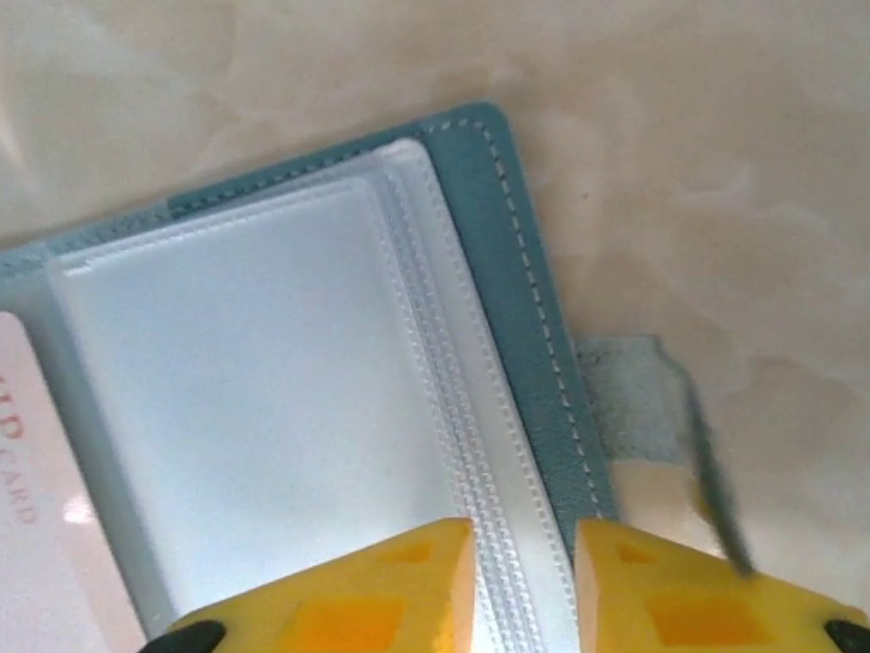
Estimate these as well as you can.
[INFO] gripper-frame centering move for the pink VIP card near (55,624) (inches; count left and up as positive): [+3.3, -1.3]
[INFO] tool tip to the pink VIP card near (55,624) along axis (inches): 0.5
